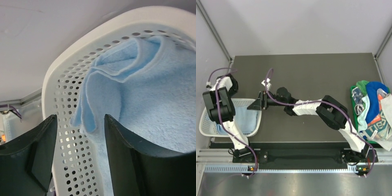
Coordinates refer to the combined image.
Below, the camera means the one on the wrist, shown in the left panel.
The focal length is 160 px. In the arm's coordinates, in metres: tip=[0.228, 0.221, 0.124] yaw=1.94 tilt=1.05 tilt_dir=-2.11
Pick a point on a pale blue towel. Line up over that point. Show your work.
Pale blue towel: pixel (159, 94)
Where the gripper would land: (131, 107)
Gap right in the image ≈ 0.035 m
Gap up in the image ≈ 0.020 m
Image right, in the arm's axes = (cos(yaw), sin(yaw)) = (cos(1.94), sin(1.94)) = (-0.361, 0.933)
Image up, in the arm's axes = (-sin(yaw), cos(yaw)) = (-0.933, -0.361)
Move = gap right · image right + gap up · image up = 0.035 · (-0.361, 0.933) + 0.020 · (-0.933, -0.361) = (-0.031, 0.025) m
New position = tip + move = (0.228, 0.221) + (-0.031, 0.025) = (0.197, 0.246) m
Distance to move = √((-0.031)² + 0.025²) = 0.040 m
Lined up before moving (within 0.02 m)? 0.040 ≥ 0.02, so no
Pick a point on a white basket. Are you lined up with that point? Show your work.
White basket: pixel (64, 82)
Where the gripper would land: (131, 107)
Gap right in the image ≈ -0.102 m
Gap up in the image ≈ 0.032 m
Image right, in the arm's axes = (cos(yaw), sin(yaw)) = (cos(1.94), sin(1.94)) = (-0.361, 0.933)
Image up, in the arm's axes = (-sin(yaw), cos(yaw)) = (-0.933, -0.361)
Move = gap right · image right + gap up · image up = -0.102 · (-0.361, 0.933) + 0.032 · (-0.933, -0.361) = (0.007, -0.107) m
New position = tip + move = (0.228, 0.221) + (0.007, -0.107) = (0.235, 0.114) m
Distance to move = √(0.007² + (-0.107)²) = 0.107 m
Lined up (within 0.02 m)? 0.107 ≥ 0.02, so no
